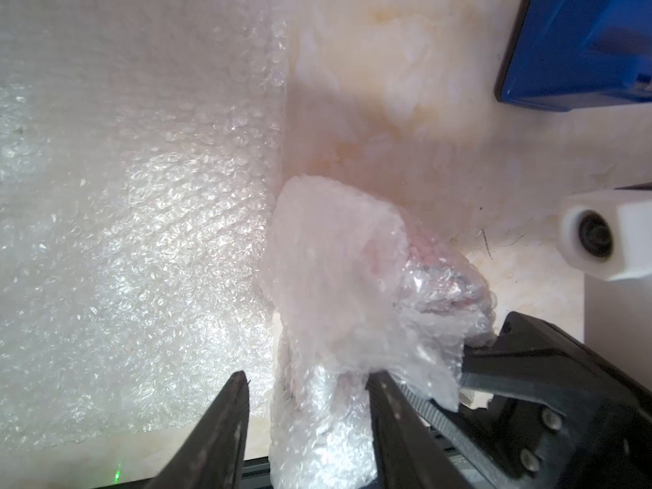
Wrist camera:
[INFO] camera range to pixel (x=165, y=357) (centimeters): 20.0
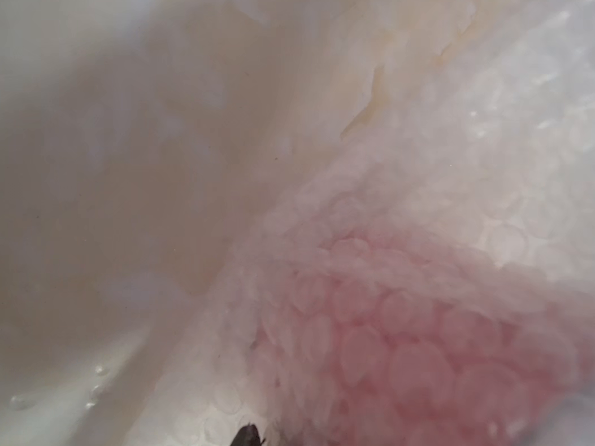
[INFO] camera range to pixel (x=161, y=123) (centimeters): 10.5
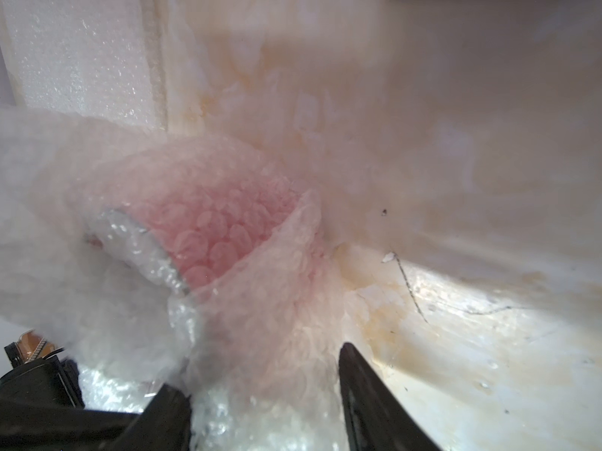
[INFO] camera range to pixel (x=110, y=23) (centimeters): 18.1
